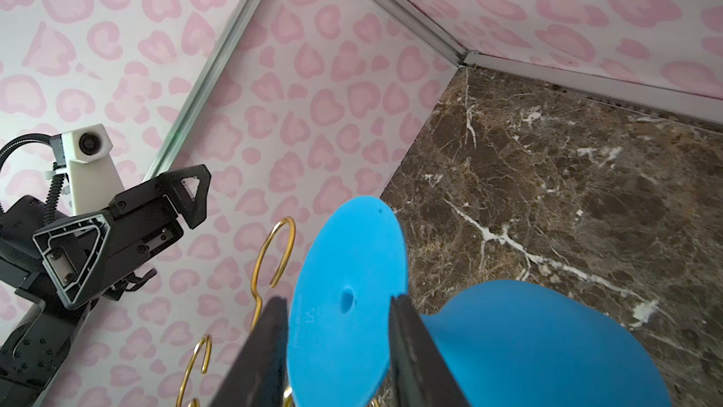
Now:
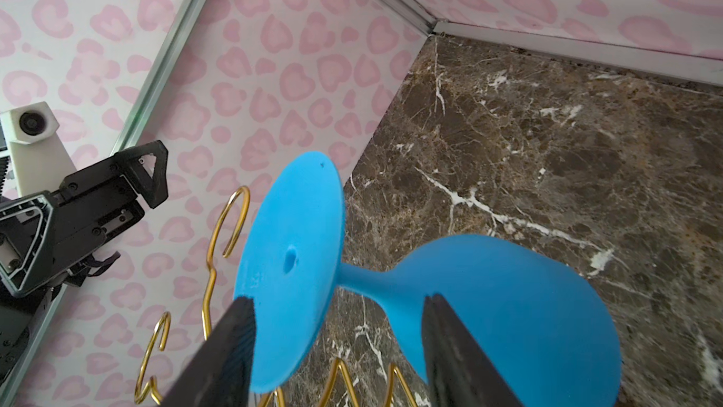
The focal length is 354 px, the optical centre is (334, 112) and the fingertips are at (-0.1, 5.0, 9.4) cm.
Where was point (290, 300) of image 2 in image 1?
[349, 341]
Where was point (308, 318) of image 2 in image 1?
[371, 365]
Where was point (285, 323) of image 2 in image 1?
[344, 361]
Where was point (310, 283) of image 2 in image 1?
[369, 325]
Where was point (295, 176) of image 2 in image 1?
[350, 217]
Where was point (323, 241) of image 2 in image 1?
[382, 285]
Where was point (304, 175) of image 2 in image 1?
[359, 217]
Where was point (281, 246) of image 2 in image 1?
[337, 285]
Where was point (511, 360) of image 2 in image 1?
out of view
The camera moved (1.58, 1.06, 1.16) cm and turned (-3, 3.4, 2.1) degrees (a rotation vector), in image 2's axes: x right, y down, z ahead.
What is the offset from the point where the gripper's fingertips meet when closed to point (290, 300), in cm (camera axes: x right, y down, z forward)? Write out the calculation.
Match in image 1: (349, 341)
Lens distortion: small
With the camera's turn undone = (349, 341) rotated by (3, -3.4, -2.1) degrees = (336, 315)
Parallax in x = 336 - 290 = 46 px
Pixels from centre = 336 - 334 = 2 px
Depth = (focal length * move right - pixels from centre * move ahead) / parallax = (354 * 1.58 - 2 * 1.16) / 46 = (559.32 - 2.32) / 46 = 557 / 46 = 12.1 cm
Right of the camera ≈ -1.5 cm
Down from the camera ≈ 6.0 cm
From the fingertips = (right, down, depth) - fingertips = (-1.5, 6.0, 12.1) - (-0.1, 5.0, 9.4) = (-1.4, 1.0, 2.7) cm
Between the fingers? no
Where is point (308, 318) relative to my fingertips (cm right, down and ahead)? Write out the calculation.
Match in image 1: (371, 365)
Lens distortion: small
With the camera's turn undone = (371, 365) rotated by (3, -3.4, -2.1) degrees = (357, 336)
Parallax in x = 357 - 308 = 49 px
Pixels from centre = 357 - 334 = 23 px
Depth = (focal length * move right - pixels from centre * move ahead) / parallax = (354 * 1.58 - 23 * 1.16) / 49 = (559.32 - 26.68) / 49 = 532.64 / 49 = 10.9 cm
Right of the camera ≈ -0.8 cm
Down from the camera ≈ 5.9 cm
From the fingertips = (right, down, depth) - fingertips = (-0.8, 5.9, 10.9) - (-0.1, 5.0, 9.4) = (-0.7, 0.9, 1.5) cm
Between the fingers? maybe
